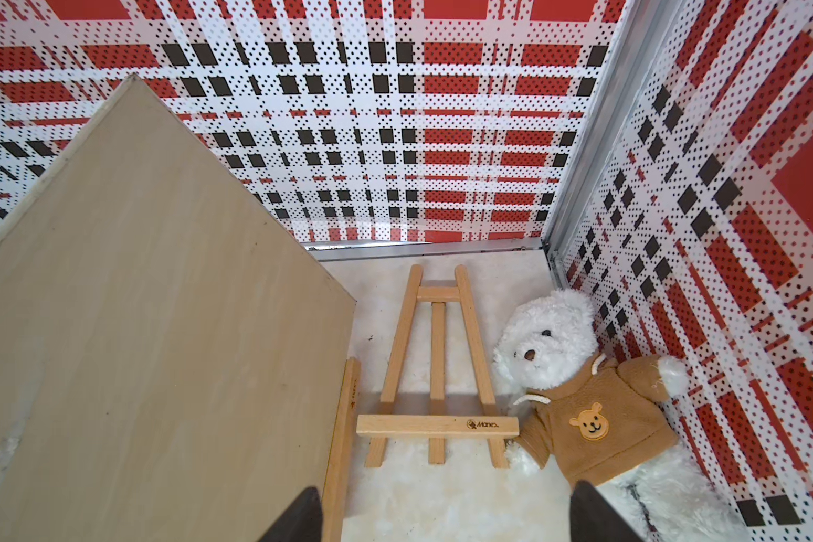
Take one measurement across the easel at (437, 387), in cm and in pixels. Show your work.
Physical span ≈ 23.2 cm
Edge pixels: (437, 464), (438, 286)
Span in pixels = √((438 - 437)² + (464 - 286)²) = 178 px
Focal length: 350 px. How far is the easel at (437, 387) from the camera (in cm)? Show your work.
Depth = focal length · physical span / span in pixels = 350 · 23.2 / 178 = 45.6 cm
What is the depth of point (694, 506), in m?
0.327
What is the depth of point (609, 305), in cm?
52.4
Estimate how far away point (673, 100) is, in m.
0.376
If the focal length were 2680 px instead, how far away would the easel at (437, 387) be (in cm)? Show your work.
Depth = focal length · physical span / span in pixels = 2680 · 23.2 / 178 = 349.3 cm
